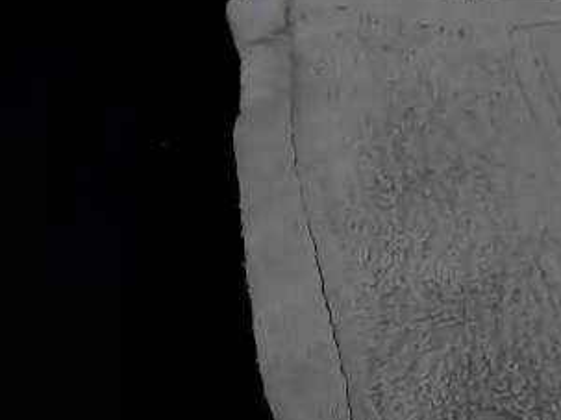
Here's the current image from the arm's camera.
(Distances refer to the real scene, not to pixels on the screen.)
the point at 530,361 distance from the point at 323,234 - 42mm.
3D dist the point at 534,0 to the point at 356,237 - 75mm.
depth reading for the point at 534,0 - 213mm.
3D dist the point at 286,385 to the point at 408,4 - 88mm.
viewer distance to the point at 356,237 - 179mm.
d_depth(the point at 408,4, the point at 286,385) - 43mm.
